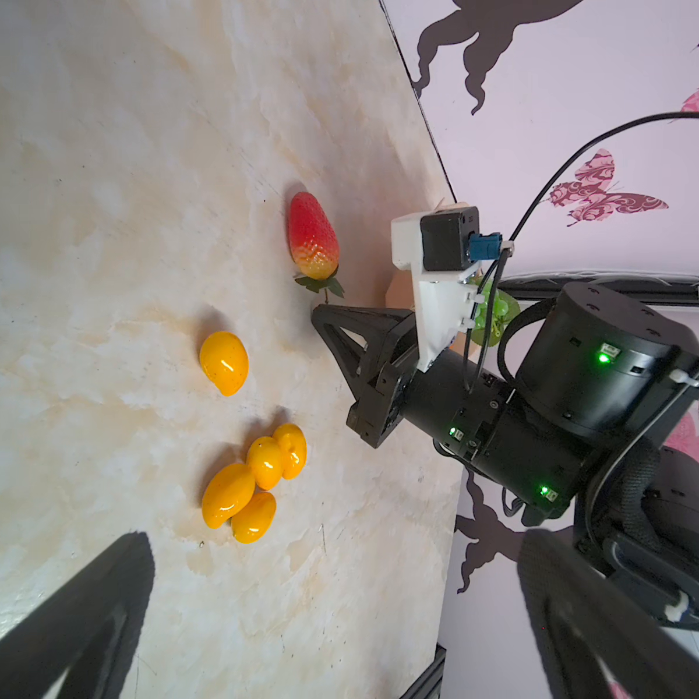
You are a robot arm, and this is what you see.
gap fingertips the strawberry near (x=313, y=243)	22.7 centimetres
